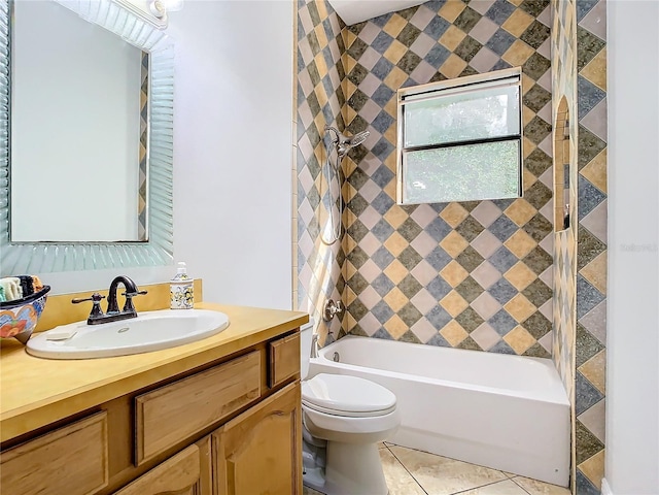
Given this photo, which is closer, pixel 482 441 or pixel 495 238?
pixel 482 441

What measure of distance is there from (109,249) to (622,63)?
200 centimetres

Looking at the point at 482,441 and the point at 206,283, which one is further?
the point at 482,441

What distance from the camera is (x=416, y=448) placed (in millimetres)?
2080

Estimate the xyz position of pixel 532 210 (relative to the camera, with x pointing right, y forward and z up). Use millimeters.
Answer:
(1291, 2422, 232)

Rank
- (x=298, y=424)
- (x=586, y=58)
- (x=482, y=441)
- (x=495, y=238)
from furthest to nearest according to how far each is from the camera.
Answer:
(x=495, y=238), (x=482, y=441), (x=586, y=58), (x=298, y=424)

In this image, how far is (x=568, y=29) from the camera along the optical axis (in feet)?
5.95

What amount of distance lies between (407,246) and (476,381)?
100 centimetres

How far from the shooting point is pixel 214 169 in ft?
5.48

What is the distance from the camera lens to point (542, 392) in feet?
6.37

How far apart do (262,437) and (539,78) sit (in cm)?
258

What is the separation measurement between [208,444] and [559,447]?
5.61ft

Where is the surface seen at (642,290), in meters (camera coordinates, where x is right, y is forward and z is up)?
(1.18, 1.44, -0.16)

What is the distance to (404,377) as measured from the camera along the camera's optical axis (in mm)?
2107

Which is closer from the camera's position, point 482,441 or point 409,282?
point 482,441

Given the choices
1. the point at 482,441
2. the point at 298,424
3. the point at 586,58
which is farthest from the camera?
the point at 482,441

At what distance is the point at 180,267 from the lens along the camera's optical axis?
1.40 m

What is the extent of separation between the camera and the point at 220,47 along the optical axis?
1.72m

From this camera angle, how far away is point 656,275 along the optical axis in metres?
1.39

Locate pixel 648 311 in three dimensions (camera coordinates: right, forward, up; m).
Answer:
(1.19, 1.43, -0.24)

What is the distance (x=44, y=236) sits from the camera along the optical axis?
1074mm

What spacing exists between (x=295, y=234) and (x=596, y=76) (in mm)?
1608

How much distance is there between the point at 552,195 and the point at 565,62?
2.57 ft
